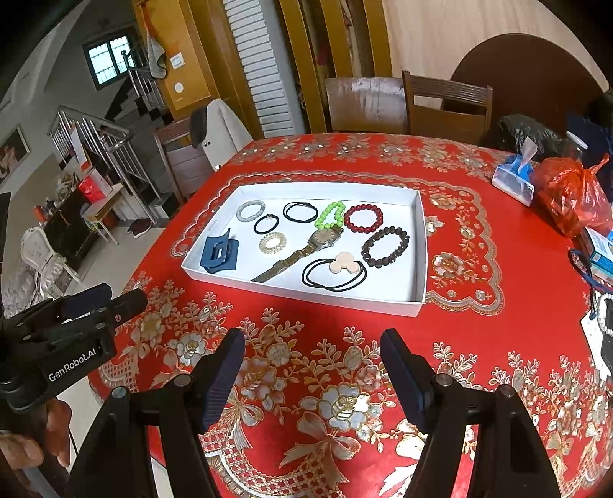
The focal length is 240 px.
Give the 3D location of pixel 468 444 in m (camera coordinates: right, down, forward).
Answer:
(0.161, 0.174, 0.148)

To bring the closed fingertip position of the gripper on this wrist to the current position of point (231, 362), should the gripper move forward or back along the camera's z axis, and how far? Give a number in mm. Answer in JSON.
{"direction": "back", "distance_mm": 29}

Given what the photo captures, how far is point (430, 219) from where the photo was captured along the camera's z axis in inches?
13.26

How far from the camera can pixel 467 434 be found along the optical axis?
0.509 feet

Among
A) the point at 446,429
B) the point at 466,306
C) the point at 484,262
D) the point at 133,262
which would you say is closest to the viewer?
the point at 446,429

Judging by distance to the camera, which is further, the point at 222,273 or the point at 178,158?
the point at 178,158

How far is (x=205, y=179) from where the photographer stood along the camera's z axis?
39.18 inches

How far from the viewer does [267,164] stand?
0.55 meters

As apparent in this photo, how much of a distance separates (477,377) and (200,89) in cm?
144.4

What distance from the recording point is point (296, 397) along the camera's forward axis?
221 mm

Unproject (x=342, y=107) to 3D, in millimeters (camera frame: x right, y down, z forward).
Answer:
(149, -736, 866)

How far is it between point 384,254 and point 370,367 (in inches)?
6.06

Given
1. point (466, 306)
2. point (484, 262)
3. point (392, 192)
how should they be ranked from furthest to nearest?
1. point (392, 192)
2. point (484, 262)
3. point (466, 306)

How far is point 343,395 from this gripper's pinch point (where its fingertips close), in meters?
0.13

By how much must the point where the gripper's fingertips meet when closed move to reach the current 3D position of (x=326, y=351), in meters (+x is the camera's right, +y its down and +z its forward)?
(0.018, 0.050, 0.118)

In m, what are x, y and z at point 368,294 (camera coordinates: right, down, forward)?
(0.071, 0.027, 0.278)

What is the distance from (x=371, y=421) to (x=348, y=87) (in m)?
1.11

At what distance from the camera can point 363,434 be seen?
0.608 feet

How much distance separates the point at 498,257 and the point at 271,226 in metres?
0.37

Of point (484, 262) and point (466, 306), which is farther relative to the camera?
point (484, 262)

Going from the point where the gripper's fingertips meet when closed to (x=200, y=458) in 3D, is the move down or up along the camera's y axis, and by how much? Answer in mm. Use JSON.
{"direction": "down", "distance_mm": 17}

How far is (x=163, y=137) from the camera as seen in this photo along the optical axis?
2.778 ft

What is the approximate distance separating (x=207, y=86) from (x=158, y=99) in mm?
2581

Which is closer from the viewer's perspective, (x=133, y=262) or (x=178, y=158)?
(x=178, y=158)

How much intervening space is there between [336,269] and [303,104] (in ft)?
4.04

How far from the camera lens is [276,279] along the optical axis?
31.7 cm

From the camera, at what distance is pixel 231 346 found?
0.10 metres
